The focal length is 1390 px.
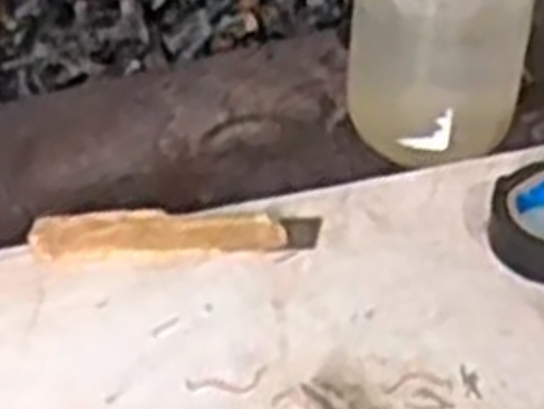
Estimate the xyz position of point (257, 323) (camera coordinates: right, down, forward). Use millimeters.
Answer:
(-5, 43, 504)

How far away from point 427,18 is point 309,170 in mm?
90

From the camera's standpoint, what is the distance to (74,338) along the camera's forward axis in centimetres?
49.5

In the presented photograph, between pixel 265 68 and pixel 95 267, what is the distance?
0.502 feet

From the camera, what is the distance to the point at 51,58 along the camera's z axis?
1.253 metres

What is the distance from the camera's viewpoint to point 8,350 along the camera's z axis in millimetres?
489

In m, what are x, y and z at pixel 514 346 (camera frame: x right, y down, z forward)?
(0.088, 0.052, 0.501)

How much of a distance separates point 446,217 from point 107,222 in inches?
5.21

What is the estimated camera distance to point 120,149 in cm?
58.6

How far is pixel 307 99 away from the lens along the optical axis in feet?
2.020

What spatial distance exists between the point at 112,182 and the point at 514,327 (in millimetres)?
176

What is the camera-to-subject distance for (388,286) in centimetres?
52.0

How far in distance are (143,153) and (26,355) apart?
0.412 ft

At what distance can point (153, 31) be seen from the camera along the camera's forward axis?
124.2 centimetres

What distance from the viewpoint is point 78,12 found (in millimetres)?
1303

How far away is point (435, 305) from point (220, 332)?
80mm

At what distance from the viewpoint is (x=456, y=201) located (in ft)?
1.820

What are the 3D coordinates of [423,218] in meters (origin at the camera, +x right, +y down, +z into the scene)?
(0.060, 0.006, 0.548)
